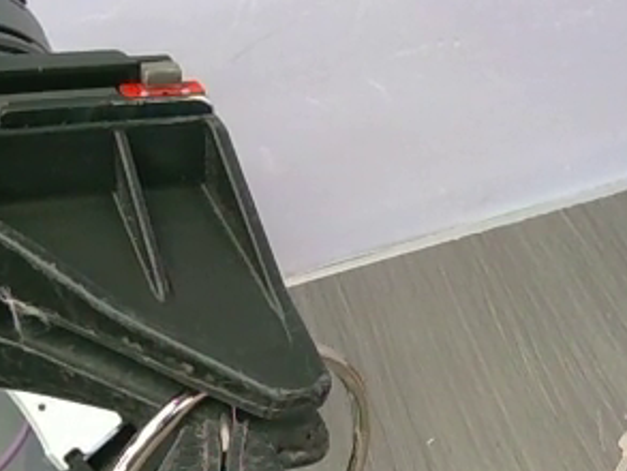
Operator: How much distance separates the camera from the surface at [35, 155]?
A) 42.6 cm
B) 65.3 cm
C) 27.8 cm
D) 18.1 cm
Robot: D
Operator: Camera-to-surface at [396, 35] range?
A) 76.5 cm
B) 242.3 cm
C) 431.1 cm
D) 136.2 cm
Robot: A
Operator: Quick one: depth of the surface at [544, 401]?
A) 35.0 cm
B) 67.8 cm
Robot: B
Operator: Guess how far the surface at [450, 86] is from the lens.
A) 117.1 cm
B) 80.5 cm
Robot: B
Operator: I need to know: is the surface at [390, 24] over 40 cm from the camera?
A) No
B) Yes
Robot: B
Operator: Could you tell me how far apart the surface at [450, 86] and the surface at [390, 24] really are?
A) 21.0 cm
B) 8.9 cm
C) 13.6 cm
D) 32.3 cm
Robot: B
